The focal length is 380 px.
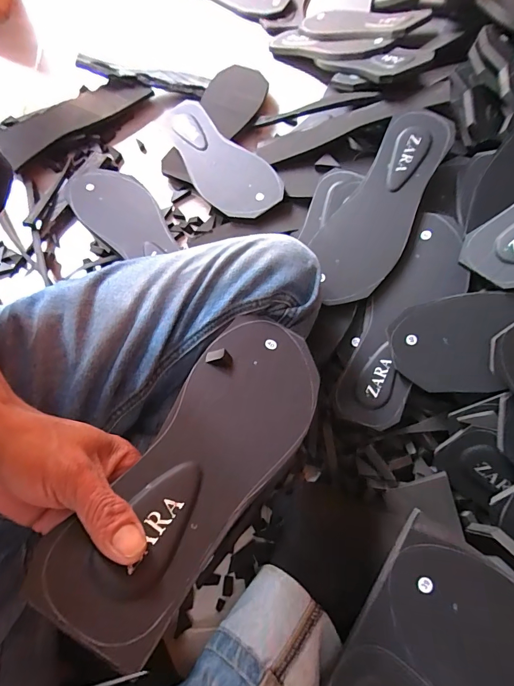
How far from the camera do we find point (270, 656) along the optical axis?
0.297m

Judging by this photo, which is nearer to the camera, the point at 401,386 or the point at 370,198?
the point at 401,386

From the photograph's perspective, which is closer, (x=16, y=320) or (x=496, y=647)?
(x=496, y=647)

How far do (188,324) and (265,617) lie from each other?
10.30 inches

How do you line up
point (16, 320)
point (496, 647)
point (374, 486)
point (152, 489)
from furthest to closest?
point (374, 486) → point (16, 320) → point (496, 647) → point (152, 489)

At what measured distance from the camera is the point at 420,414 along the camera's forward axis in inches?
16.66

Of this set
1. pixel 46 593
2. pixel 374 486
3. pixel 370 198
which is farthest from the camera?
pixel 370 198

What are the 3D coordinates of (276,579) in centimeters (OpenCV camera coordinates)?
(1.8, 21.5, 34.4)

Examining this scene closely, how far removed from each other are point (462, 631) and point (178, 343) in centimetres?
32.5

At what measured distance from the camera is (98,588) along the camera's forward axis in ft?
0.622

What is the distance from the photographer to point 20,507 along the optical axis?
227 mm

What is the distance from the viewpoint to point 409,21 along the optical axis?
0.535 meters

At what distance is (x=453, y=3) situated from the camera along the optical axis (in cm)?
53.5

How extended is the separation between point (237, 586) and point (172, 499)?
9.36 inches

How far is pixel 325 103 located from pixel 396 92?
4.00 inches

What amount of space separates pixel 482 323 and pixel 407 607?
10.17 inches

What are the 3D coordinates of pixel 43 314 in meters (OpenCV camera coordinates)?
(-0.205, -0.027, 0.361)

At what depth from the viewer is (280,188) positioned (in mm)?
523

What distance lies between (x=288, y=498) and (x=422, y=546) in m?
0.155

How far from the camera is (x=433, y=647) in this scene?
289 millimetres

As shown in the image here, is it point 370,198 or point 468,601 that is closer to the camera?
point 468,601

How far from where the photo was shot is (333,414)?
0.434m

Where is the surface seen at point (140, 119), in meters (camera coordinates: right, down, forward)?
(-0.195, -0.376, 0.635)
